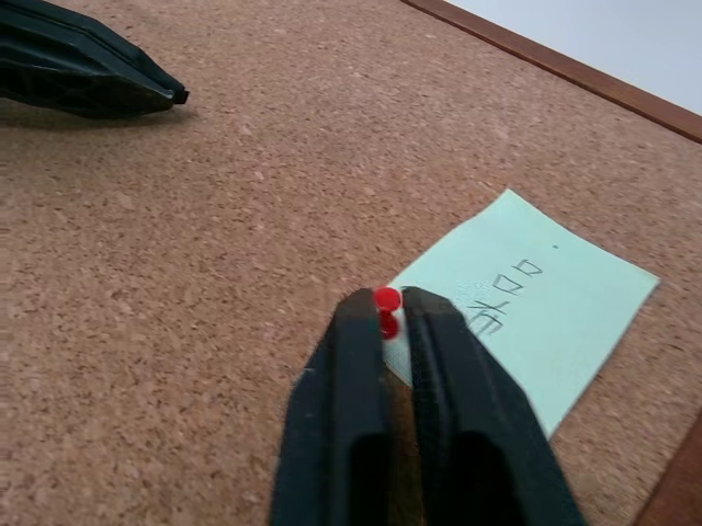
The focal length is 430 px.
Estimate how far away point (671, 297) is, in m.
0.121
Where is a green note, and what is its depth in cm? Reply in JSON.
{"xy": [532, 318], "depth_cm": 11.1}
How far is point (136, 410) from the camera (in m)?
0.091
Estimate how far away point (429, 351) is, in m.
0.075
